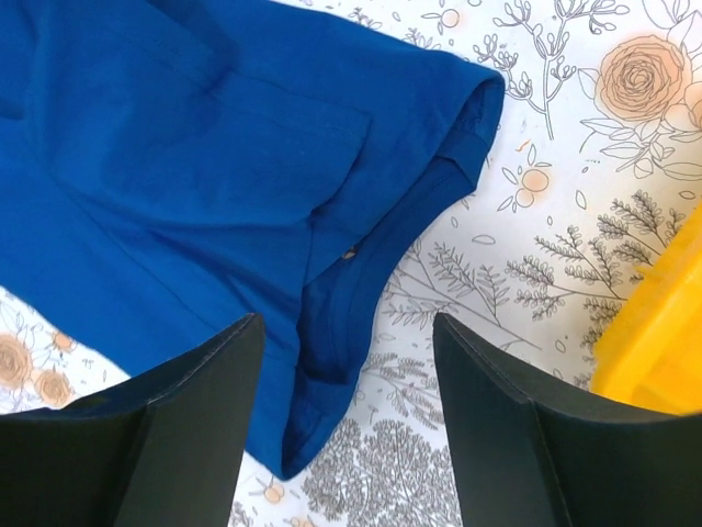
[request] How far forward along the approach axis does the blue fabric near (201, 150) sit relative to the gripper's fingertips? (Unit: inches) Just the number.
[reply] 4.7
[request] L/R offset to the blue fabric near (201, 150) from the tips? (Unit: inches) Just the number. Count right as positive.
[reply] -3.2
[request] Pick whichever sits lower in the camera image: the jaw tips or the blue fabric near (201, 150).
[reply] the jaw tips
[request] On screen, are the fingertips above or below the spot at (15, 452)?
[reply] above
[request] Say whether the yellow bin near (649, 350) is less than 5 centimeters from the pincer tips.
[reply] no
